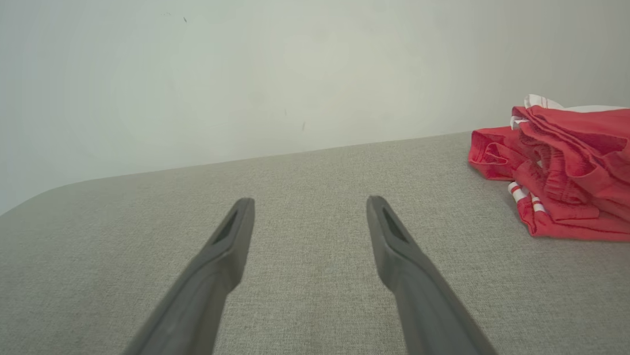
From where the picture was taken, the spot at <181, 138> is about 0.682 m away.
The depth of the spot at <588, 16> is 0.496 m.
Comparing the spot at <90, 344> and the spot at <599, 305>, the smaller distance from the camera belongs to the spot at <599, 305>.
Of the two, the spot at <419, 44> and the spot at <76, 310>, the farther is the spot at <419, 44>.
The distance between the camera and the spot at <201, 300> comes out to 0.066 m.
